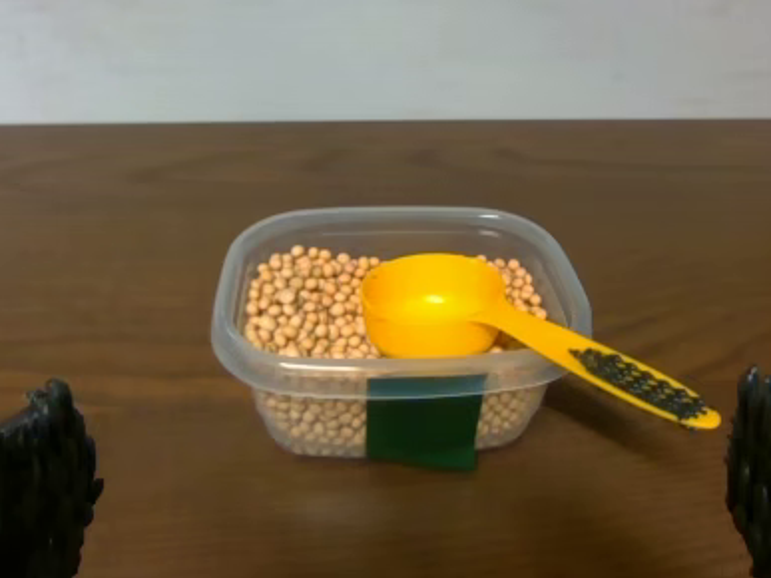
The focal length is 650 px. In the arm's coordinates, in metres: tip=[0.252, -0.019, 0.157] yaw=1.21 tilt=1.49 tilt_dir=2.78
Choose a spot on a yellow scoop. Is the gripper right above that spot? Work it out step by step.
Yellow scoop: at (435, 303)
Where the gripper would land: below the image
Error right in the image ≈ 0.019 m
Error up in the image ≈ 0.166 m
Image right, in the arm's axes = (cos(yaw), sin(yaw)) = (cos(1.21), sin(1.21)) = (0.353, 0.936)
Image up, in the arm's axes = (-sin(yaw), cos(yaw)) = (-0.936, 0.353)
Move = error right × image right + error up × image up = 0.019 × (0.353, 0.936) + 0.166 × (-0.936, 0.353) = (-0.149, 0.076) m
New position = tip + move = (0.252, -0.019) + (-0.149, 0.076) = (0.103, 0.057) m
Distance to move = √((-0.149)² + 0.076²) = 0.167 m
Lined up (within 0.02 m)? 0.167 ≥ 0.02, so no
